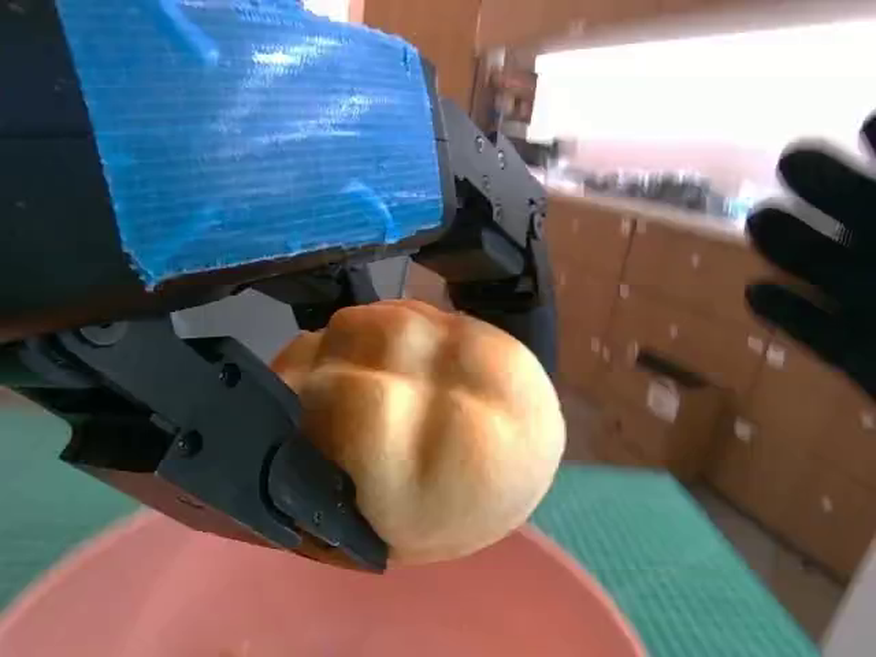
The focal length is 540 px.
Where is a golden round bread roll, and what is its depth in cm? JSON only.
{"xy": [427, 403], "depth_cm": 10.9}
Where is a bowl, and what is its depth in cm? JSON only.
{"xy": [153, 589], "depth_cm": 19.7}
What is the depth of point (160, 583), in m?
0.20
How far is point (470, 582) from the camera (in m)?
0.25
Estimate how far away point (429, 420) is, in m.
0.11
